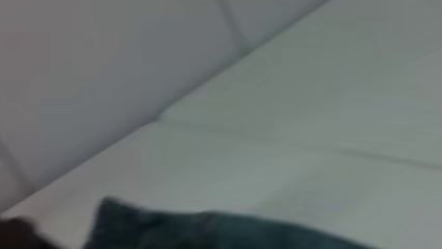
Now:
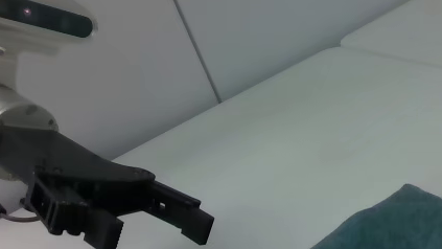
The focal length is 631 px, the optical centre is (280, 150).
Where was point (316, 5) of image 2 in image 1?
[131, 79]
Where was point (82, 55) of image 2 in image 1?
out of view
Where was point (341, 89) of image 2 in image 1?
[159, 169]
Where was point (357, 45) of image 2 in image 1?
[180, 117]
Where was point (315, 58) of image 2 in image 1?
[136, 134]
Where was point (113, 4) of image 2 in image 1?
out of view
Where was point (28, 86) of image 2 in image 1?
out of view
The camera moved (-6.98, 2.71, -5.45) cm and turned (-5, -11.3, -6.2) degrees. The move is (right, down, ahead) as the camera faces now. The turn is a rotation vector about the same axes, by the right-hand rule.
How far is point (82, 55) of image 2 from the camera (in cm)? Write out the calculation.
Same point in image 1: out of view, so can't triangulate
Estimated depth ≈ 83.7 cm
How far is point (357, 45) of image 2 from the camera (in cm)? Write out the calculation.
Same point in image 1: (180, 117)
Lens distortion: small
Without the rotation = (180, 117) rotated by (5, 11.3, 6.2) degrees = (312, 58)
Disparity in x = 312 − 357 = -45 px
Pixels from centre = 312 − 280 = 32 px
Depth = (focal length × move right − pixels from centre × move ahead) ÷ disparity = (631 × (-6.98) − 32 × (-5.45)) ÷ (-45) = (-4404.38 − (-174.4)) ÷ (-45) = -4229.98 ÷ (-45) = 94.0 cm
